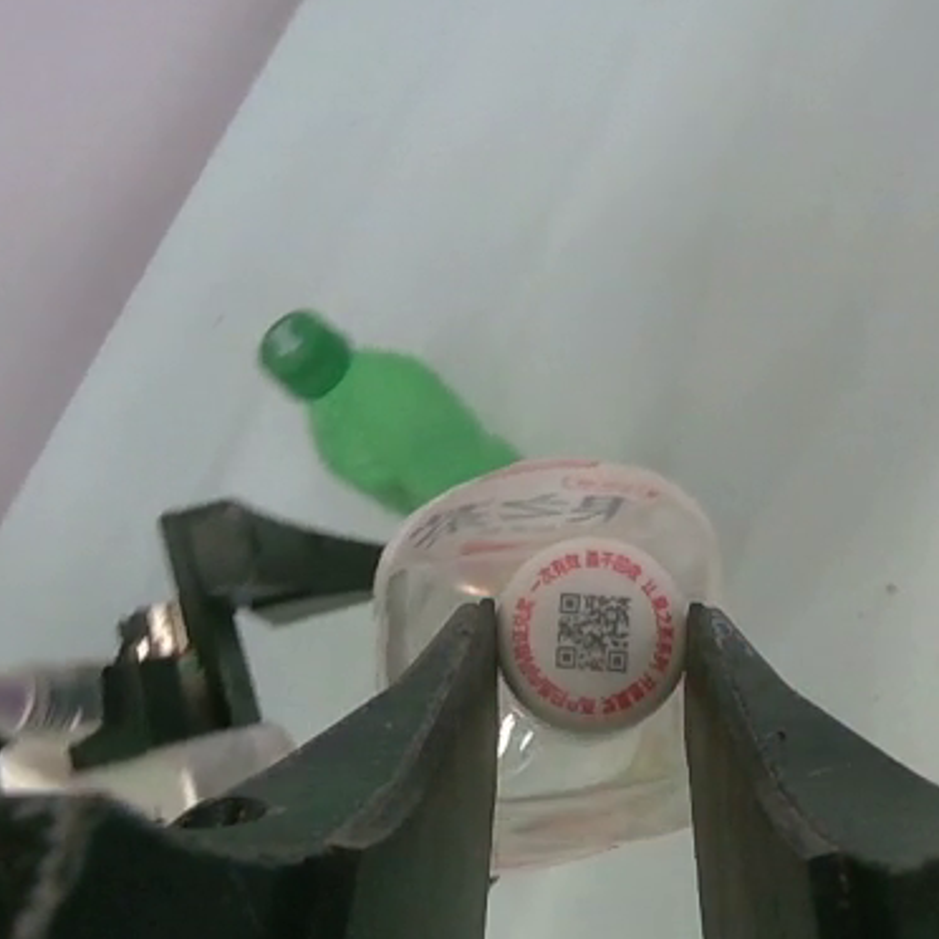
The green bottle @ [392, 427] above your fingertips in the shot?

Yes

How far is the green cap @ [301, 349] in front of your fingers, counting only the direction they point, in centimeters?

19.6 cm

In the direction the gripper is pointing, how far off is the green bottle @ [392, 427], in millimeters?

197 mm

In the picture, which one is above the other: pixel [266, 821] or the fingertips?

The fingertips

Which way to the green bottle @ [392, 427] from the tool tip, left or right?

Left

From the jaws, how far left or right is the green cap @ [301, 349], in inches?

4.3 in left

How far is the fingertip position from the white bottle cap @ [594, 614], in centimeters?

0.3 cm

